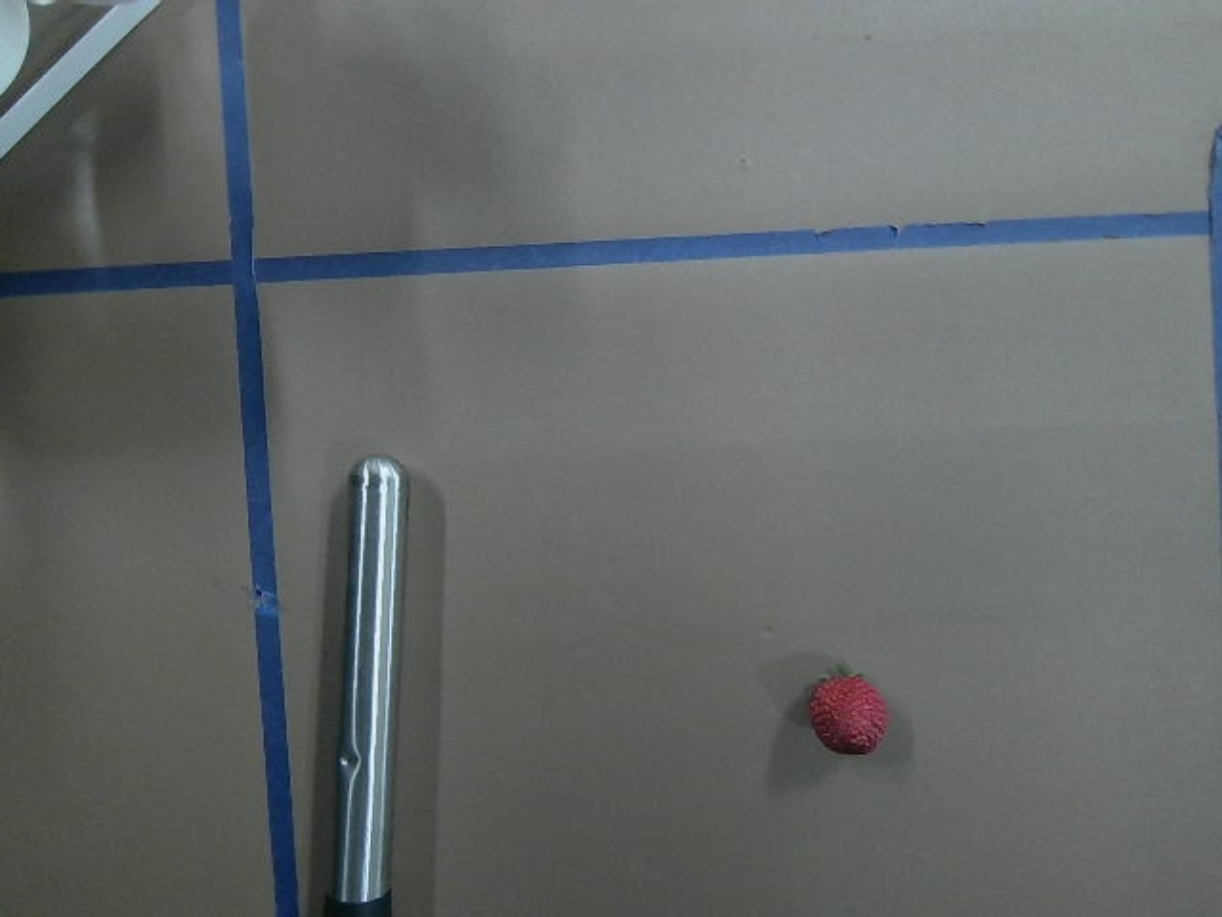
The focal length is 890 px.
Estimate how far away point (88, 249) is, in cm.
35.9
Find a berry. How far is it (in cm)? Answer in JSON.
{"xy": [846, 707], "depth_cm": 34.2}
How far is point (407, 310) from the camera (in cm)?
36.0
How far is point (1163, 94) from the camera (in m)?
0.359
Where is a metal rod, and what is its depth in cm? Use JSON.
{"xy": [379, 478], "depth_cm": 34.5}
